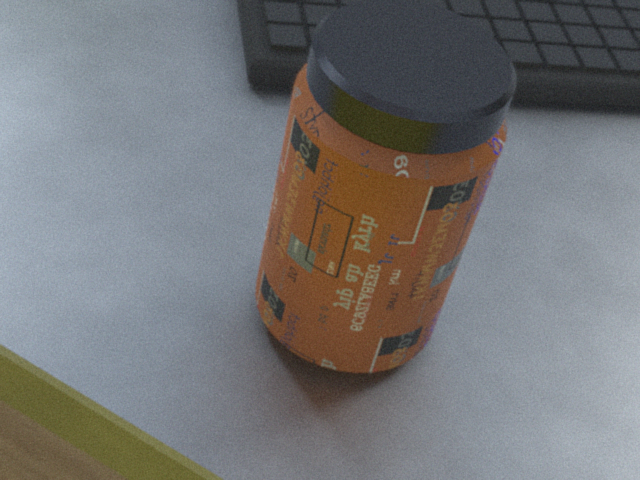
range pixel (x=283, y=393) to the jar at (x=380, y=180): 0.092 metres
viewer distance to the jar at (x=380, y=180): 0.297 metres
pixel (x=264, y=15) depth value: 0.489 metres
pixel (x=323, y=316) distance to camera: 0.339 metres
pixel (x=434, y=173) depth value: 0.297 metres
